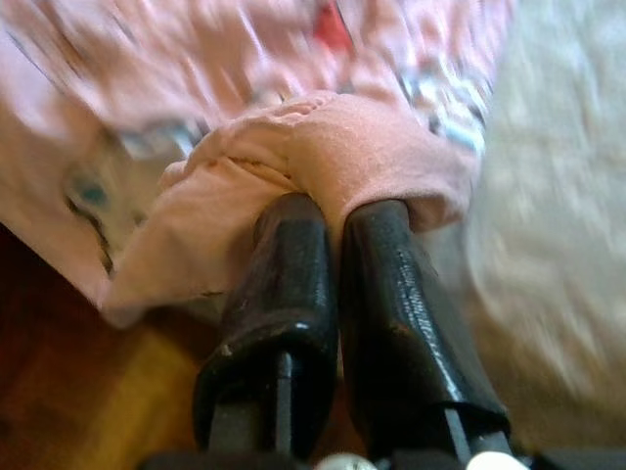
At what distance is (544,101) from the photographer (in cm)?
52.6

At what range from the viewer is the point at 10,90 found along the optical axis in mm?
358

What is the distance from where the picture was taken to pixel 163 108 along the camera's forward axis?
0.396 metres

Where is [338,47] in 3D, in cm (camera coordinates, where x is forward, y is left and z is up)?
(47.8, -3.4, 22.7)

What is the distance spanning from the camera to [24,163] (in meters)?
0.385

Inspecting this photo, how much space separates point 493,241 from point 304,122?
1.202ft

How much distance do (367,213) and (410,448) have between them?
0.041 meters

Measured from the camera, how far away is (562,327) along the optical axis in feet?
1.246

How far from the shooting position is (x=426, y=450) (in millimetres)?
59

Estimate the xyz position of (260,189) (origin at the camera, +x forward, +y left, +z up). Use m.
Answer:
(0.109, 0.014, 0.012)

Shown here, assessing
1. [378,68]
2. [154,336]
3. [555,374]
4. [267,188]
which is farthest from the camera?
[154,336]

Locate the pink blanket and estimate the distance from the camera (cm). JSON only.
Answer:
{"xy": [342, 157], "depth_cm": 8.6}

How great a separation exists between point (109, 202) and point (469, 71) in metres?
0.464

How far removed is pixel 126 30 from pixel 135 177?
167mm

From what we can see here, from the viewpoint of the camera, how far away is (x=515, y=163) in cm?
46.5

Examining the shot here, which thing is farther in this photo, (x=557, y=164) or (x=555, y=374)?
(x=557, y=164)

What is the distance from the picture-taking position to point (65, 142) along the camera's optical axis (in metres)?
0.373

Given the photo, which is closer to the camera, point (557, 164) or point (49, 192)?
point (49, 192)
